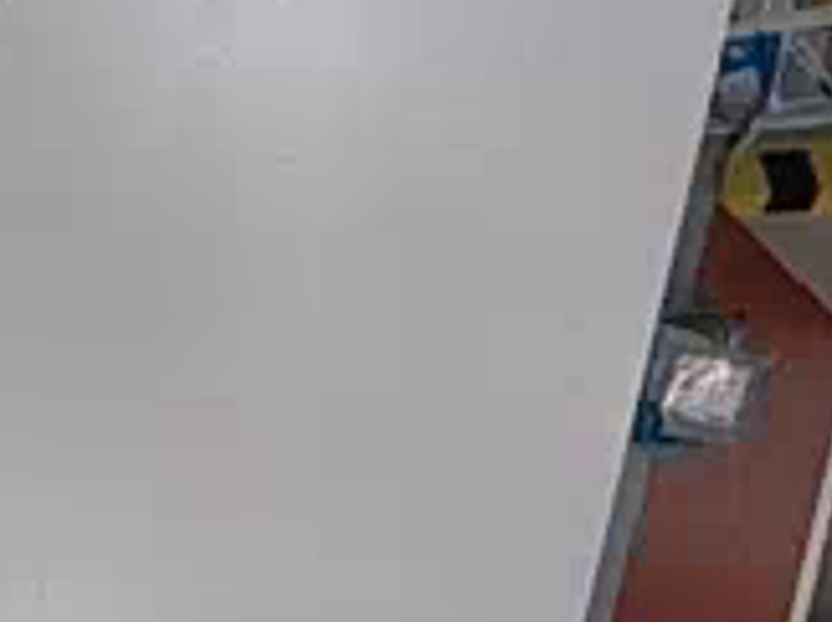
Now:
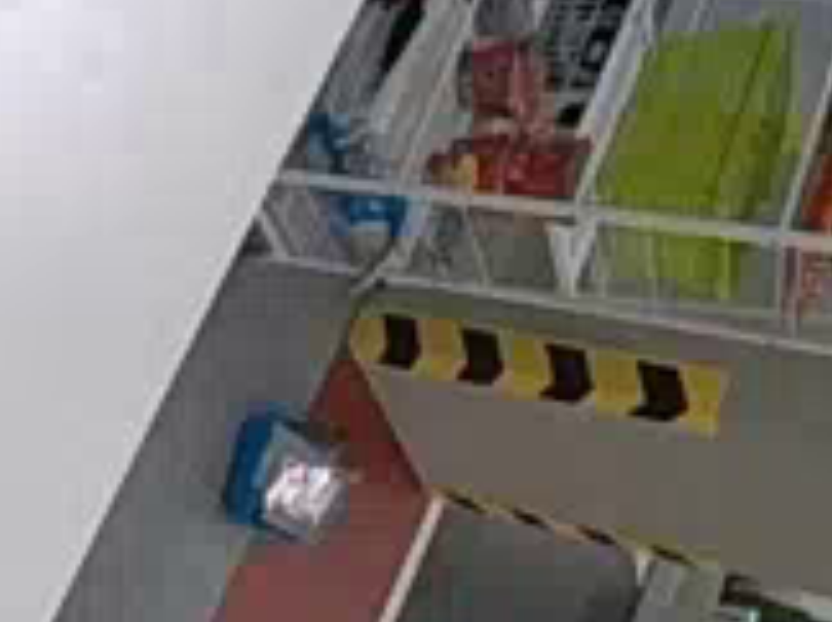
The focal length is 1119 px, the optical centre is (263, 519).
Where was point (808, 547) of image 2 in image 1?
out of view
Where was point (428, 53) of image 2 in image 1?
out of view
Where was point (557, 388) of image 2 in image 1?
out of view
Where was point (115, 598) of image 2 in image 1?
hidden
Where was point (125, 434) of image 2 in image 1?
out of view
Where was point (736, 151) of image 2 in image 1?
out of view
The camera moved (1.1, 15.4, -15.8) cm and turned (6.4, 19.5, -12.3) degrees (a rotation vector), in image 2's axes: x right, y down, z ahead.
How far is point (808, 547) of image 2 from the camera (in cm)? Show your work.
In image 1: out of view, so can't triangulate
Depth: about 242.9 cm
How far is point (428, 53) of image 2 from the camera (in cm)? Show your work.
In image 1: out of view, so can't triangulate
Depth: about 214.6 cm
